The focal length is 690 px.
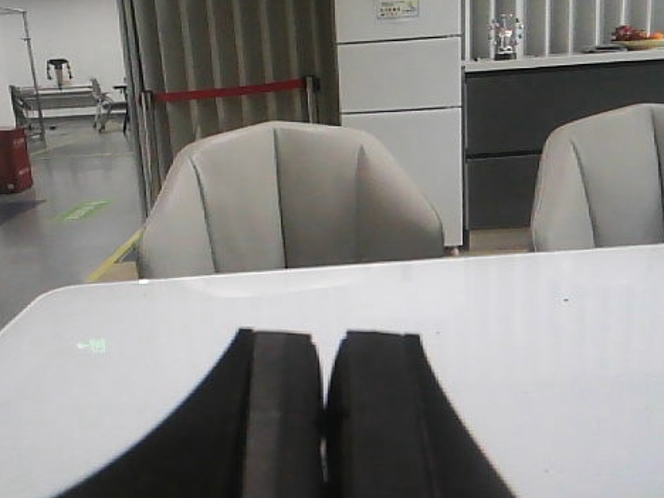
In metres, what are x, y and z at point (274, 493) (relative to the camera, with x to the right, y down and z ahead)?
(-0.007, 0.028, 0.081)

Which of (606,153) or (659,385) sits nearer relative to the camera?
(659,385)

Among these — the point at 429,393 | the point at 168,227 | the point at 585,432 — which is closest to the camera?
the point at 429,393

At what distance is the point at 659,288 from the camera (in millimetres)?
786

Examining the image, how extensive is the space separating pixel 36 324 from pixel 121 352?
0.158 metres

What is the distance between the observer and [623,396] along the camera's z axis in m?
0.558

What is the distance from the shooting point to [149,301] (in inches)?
33.29

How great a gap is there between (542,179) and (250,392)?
1.069 meters

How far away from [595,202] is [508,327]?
1.603ft

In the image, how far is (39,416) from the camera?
0.590 metres

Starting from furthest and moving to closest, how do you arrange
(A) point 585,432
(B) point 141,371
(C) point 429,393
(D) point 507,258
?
(D) point 507,258, (B) point 141,371, (A) point 585,432, (C) point 429,393

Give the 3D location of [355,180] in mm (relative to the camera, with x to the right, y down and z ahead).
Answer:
(41, -118, 1201)

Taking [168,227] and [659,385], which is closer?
[659,385]

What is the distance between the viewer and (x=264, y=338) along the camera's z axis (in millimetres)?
114

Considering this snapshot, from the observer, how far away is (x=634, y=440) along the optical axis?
19.61 inches

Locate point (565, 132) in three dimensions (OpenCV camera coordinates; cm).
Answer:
(38.4, -19.2, 114.4)

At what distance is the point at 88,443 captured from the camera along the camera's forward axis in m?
0.542

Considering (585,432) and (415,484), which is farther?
(585,432)

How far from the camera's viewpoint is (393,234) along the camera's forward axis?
1155mm

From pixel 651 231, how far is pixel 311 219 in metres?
0.558

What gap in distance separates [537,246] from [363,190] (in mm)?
310

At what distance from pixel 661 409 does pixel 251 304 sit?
0.448 meters

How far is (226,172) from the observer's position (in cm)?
119.7
